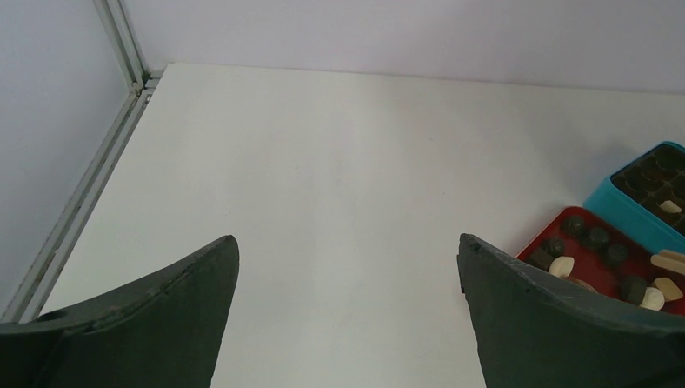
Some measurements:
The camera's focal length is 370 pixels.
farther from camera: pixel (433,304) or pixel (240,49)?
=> pixel (240,49)
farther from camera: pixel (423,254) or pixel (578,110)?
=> pixel (578,110)
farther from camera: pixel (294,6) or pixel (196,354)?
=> pixel (294,6)
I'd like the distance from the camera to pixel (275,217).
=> 461 millimeters
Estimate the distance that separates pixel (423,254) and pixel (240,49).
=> 463 millimeters
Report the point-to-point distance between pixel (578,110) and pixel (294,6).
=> 531 millimeters
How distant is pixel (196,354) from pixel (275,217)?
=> 356 millimeters
